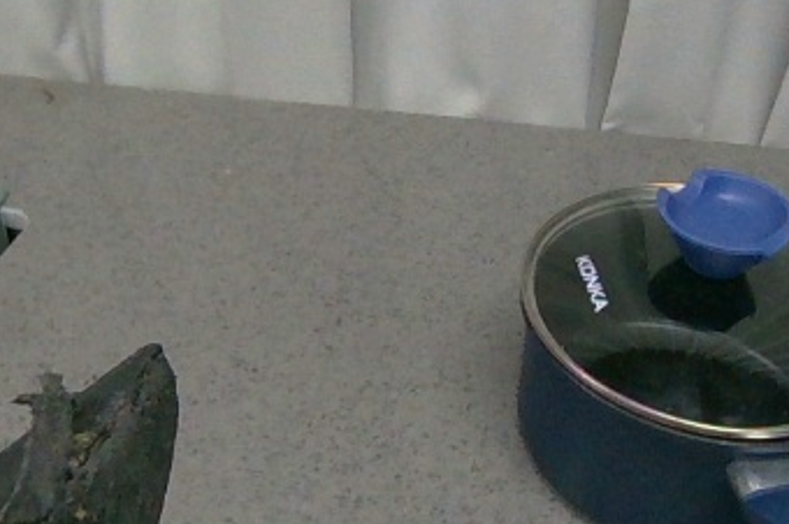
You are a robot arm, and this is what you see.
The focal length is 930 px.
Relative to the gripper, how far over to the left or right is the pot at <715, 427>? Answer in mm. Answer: Maybe 84 millimeters right.
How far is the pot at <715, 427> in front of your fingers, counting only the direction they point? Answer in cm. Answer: It's 18.7 centimeters.
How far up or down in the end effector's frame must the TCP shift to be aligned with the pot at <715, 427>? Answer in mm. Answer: It's 182 millimeters down.
